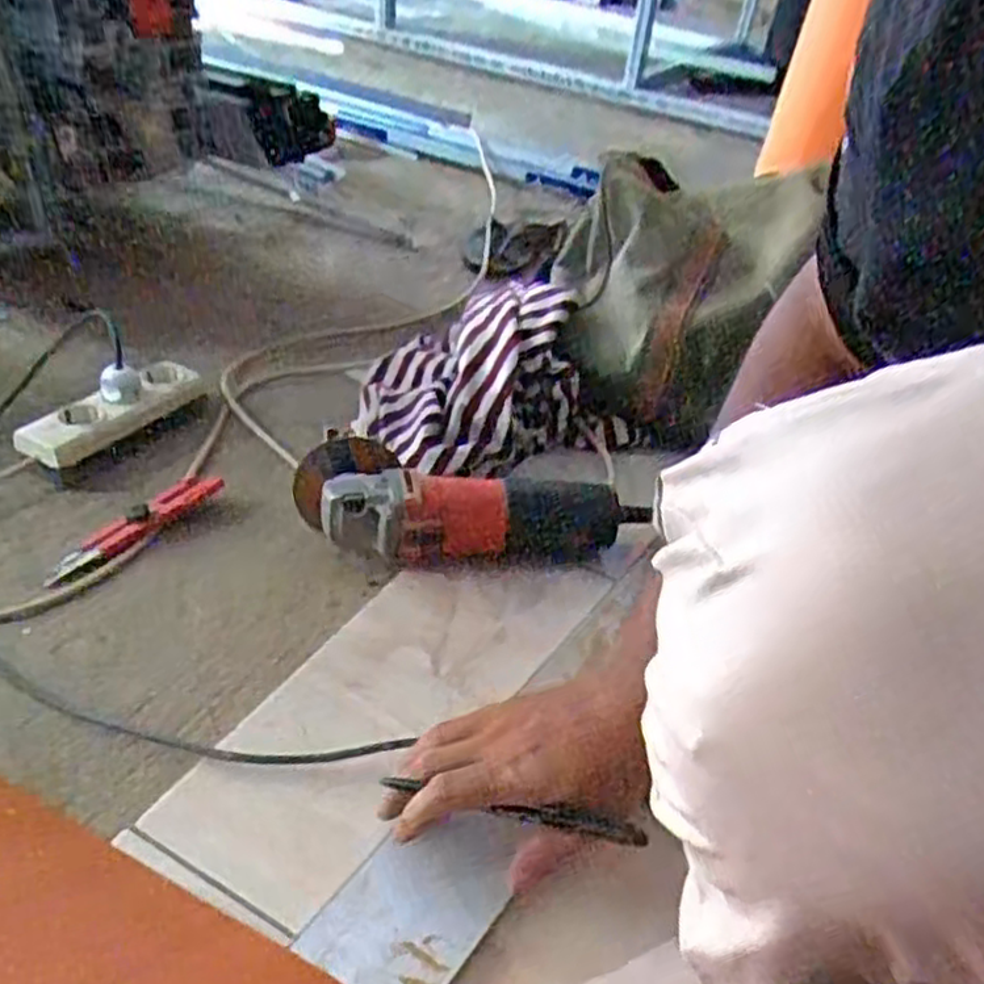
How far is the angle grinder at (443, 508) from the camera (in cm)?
77.2
